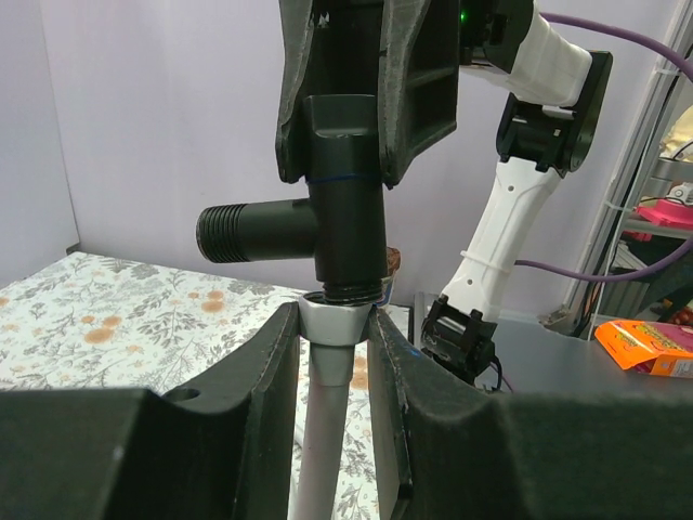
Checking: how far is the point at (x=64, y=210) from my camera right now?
0.880m from the camera.
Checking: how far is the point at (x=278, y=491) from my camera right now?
0.101m from the camera.
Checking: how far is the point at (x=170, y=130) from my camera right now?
0.796m from the camera.
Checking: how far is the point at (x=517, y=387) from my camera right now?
0.632m from the camera.
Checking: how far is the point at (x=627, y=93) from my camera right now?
0.650m from the camera.
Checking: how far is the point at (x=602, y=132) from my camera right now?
0.679m from the camera.
